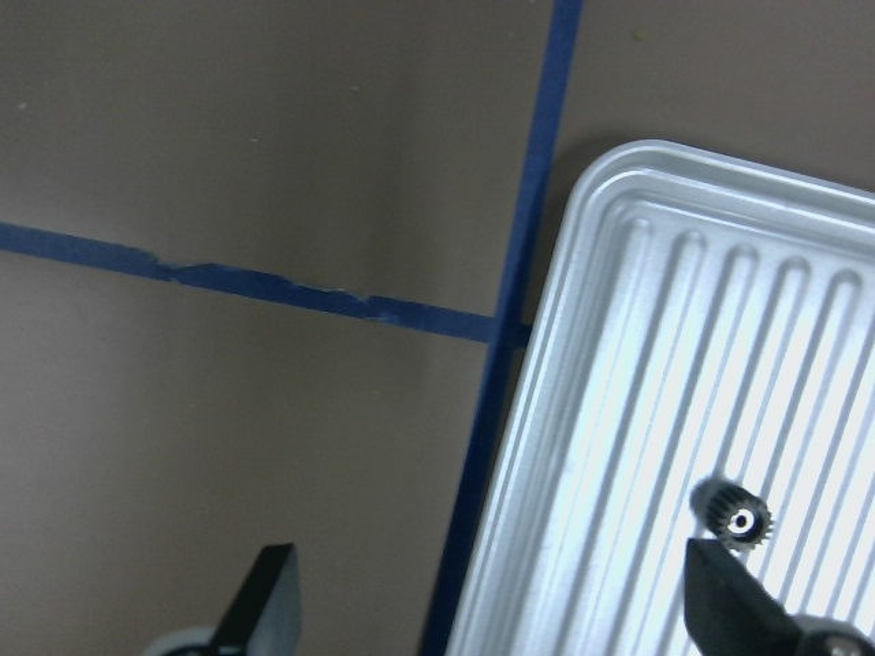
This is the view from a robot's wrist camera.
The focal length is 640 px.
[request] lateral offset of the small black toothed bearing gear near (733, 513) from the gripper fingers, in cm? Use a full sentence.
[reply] Measured left/right from the fingertips, the small black toothed bearing gear near (733, 513) sits 9.5 centimeters to the right.
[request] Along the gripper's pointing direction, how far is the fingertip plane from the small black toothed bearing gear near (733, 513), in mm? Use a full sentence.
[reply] The approach-axis offset between the TCP and the small black toothed bearing gear near (733, 513) is 70 millimeters.
